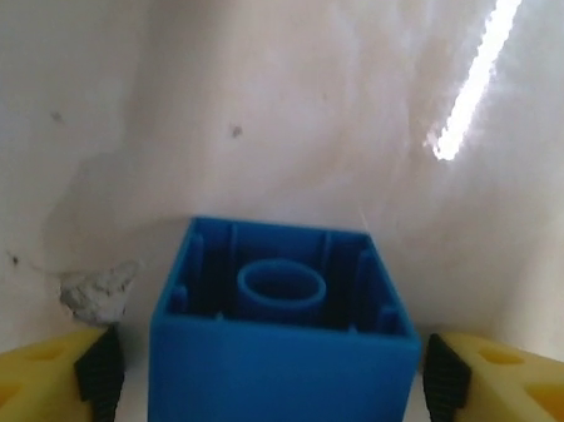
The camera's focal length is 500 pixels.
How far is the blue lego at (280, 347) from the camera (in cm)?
5.9
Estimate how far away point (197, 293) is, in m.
0.079
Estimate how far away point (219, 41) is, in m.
0.077
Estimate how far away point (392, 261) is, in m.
0.088
